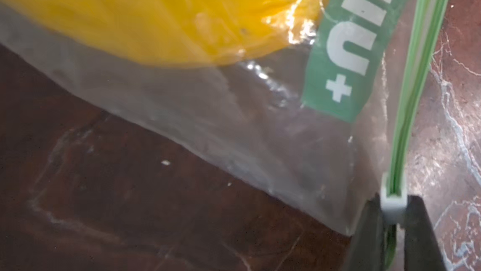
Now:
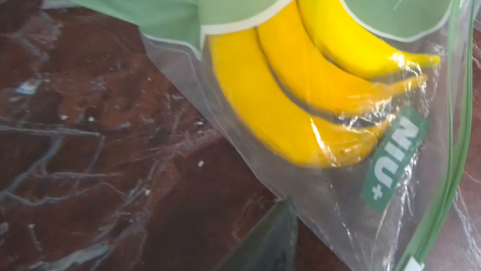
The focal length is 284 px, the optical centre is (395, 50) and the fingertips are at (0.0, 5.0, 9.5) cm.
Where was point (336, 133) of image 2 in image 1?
out of view
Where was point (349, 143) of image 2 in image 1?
[265, 6]
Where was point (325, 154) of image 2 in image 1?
[212, 36]
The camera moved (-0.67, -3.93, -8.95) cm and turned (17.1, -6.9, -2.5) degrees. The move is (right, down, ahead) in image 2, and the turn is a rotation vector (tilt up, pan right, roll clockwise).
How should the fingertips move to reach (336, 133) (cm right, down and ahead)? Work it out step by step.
Match in image 1: out of view, so can't triangulate
Depth by eye ≈ 18.3 cm
Right of the camera ≈ -3.8 cm
Down from the camera ≈ 5.0 cm
From the fingertips = (right, down, depth) - fingertips = (-3.8, 5.0, 18.3) - (0.0, 5.0, 9.5) = (-3.8, 0.0, 8.8) cm
Between the fingers? no
